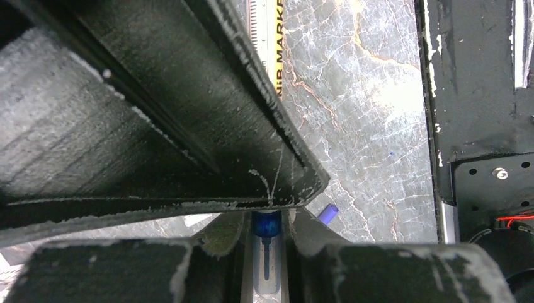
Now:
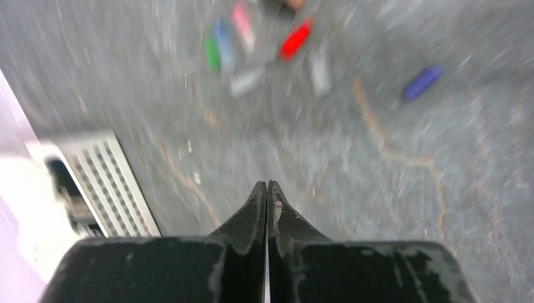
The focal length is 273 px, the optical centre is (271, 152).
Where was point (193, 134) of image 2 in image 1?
hidden
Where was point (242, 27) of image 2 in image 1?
hidden
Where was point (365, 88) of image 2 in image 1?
hidden
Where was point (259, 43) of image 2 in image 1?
hidden
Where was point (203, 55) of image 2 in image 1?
hidden
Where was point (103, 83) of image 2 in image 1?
hidden
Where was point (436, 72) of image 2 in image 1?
[335, 208]
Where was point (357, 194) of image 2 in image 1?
hidden
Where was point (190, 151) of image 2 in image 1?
hidden
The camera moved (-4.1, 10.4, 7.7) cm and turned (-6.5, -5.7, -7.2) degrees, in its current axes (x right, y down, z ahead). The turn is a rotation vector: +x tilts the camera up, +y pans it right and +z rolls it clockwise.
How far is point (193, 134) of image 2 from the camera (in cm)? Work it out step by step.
Same point in image 1: hidden, so can't triangulate
Estimated depth ≈ 34.8 cm
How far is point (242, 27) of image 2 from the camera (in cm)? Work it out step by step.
Same point in image 1: hidden, so can't triangulate
Estimated depth ≈ 26.5 cm
